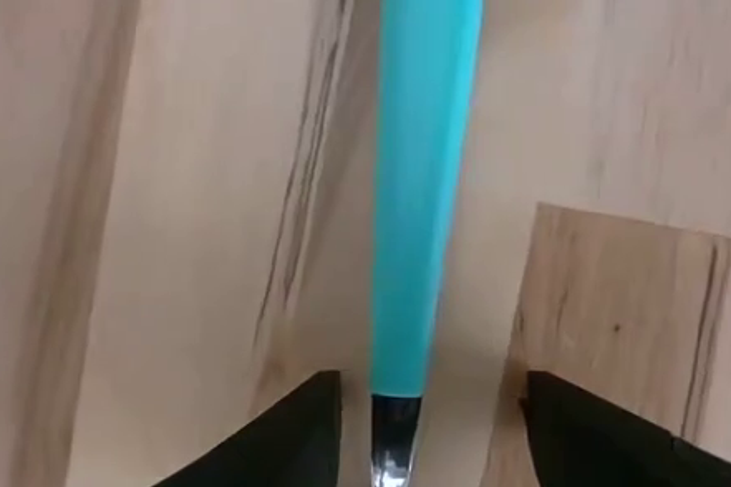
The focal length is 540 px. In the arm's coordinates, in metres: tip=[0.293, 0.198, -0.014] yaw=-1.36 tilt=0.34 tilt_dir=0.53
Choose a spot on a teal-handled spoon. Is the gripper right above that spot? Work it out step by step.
Teal-handled spoon: pixel (420, 197)
Going straight down, the gripper lands at: (441, 388)
Offset right in the picture ~ -0.003 m
Offset up in the picture ~ 0.037 m
Picture right, in the arm's axes = (cos(yaw), sin(yaw)) = (cos(-1.36), sin(-1.36)) = (0.209, -0.978)
Picture up, in the arm's axes = (-sin(yaw), cos(yaw)) = (0.978, 0.209)
Move = offset right * picture right + offset up * picture up = -0.003 * (0.209, -0.978) + 0.037 * (0.978, 0.209) = (0.036, 0.011) m
Target = tip + move = (0.293, 0.198) + (0.036, 0.011) = (0.329, 0.209) m
Length of the move = sqrt(0.036**2 + 0.011**2) = 0.038 m
Lined up (within 0.02 m)? 0.038 >= 0.02, so no
